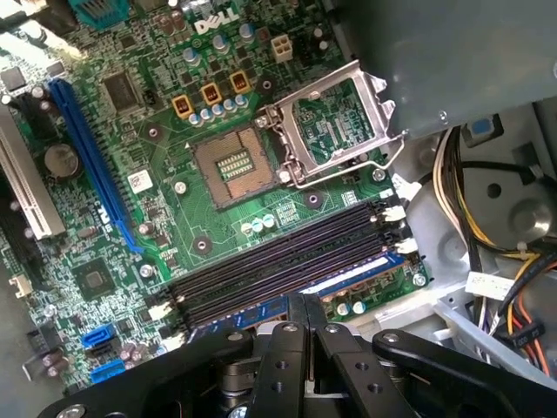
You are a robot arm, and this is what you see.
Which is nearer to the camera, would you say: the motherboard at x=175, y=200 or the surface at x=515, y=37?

surface at x=515, y=37

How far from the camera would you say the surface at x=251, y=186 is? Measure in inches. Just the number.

8.3

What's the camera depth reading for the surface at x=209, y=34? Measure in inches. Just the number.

8.1

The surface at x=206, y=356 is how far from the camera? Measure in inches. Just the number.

3.9

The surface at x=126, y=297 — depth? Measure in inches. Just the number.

8.6

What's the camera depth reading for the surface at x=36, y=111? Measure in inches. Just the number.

7.9

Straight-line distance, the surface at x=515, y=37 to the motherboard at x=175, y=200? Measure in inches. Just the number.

7.1

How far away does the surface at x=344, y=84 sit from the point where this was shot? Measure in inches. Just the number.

8.2

